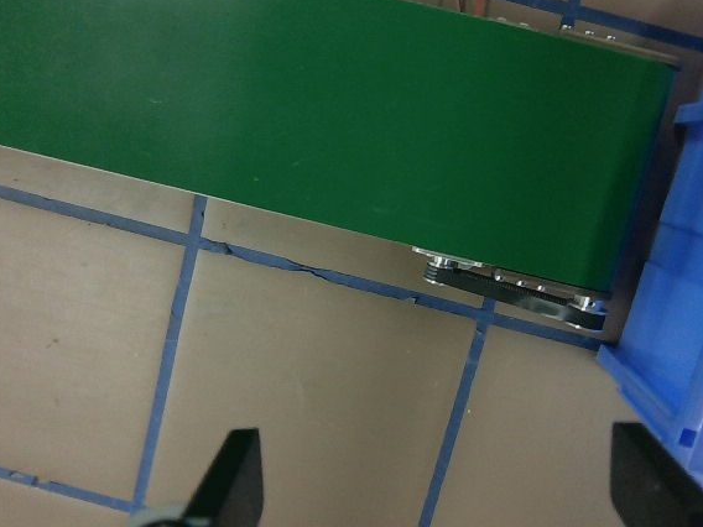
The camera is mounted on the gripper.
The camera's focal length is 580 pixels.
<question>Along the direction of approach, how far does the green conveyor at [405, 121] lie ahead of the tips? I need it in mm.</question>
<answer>about 221 millimeters</answer>
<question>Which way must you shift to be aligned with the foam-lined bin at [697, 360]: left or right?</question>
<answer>right</answer>
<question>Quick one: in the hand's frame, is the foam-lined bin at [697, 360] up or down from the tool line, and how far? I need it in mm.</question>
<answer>37 millimeters down</answer>
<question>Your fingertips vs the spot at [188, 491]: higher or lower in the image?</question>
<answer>higher</answer>
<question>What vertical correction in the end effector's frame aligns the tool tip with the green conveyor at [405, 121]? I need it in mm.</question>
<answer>103 millimeters up</answer>
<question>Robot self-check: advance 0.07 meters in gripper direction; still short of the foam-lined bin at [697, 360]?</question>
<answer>yes</answer>
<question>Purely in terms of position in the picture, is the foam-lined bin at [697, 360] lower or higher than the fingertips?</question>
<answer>higher</answer>
